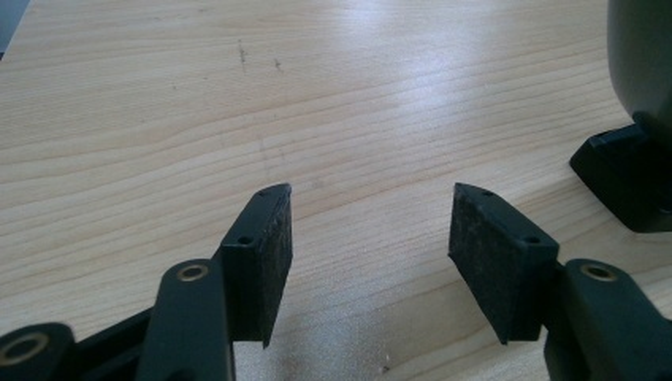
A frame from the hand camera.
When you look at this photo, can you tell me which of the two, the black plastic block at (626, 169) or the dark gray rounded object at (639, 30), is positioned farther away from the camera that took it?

The black plastic block

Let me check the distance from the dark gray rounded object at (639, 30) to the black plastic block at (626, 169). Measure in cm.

7.0 centimetres

